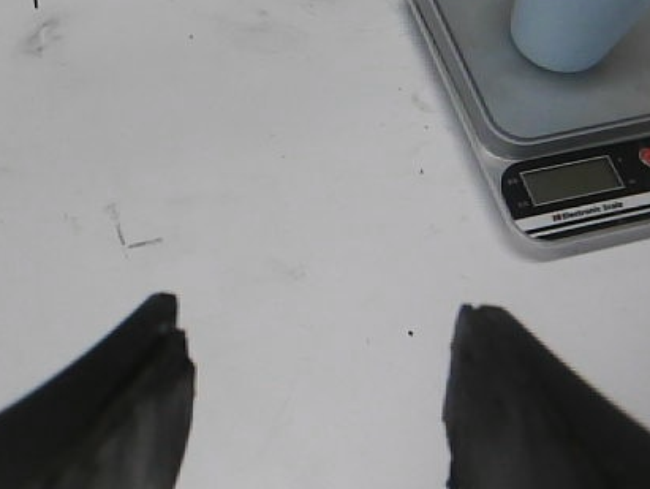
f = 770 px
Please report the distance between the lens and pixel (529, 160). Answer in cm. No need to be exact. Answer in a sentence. The z-distance from the camera to pixel (529, 160) is 42 cm.
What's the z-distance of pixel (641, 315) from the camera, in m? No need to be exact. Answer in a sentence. The range from the camera to pixel (641, 315) is 0.41 m.
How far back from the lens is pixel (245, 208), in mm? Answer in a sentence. In camera coordinates, pixel (245, 208) has a depth of 417 mm.
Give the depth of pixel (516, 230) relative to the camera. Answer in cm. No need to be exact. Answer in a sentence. The z-distance from the camera to pixel (516, 230) is 40 cm.
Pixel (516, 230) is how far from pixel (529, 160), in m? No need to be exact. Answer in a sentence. Going straight from pixel (529, 160) to pixel (516, 230) covers 0.04 m.
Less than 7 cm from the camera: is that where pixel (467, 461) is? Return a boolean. false
